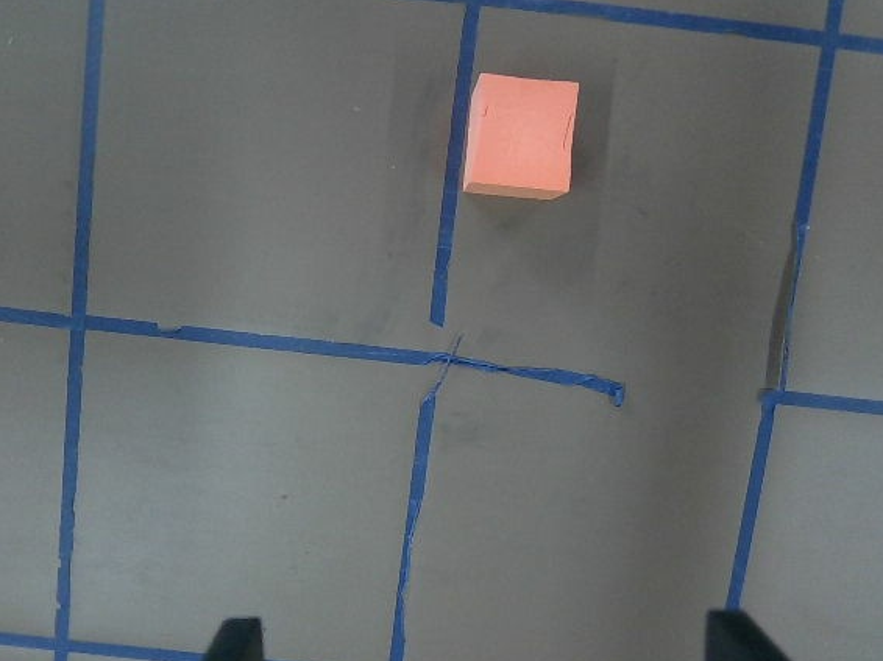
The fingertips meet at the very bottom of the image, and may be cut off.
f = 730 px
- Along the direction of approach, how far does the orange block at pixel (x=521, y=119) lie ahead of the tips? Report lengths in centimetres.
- 28.5 cm
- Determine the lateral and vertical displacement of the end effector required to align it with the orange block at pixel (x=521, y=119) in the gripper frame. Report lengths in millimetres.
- Right: 43 mm, up: 173 mm
